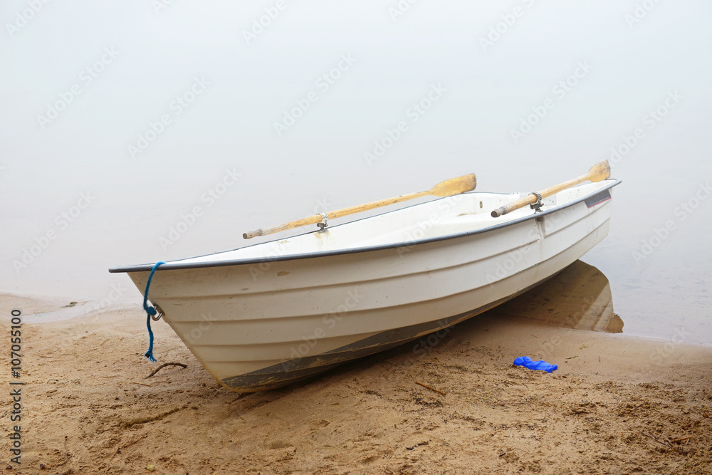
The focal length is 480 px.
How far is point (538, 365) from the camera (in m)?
3.279
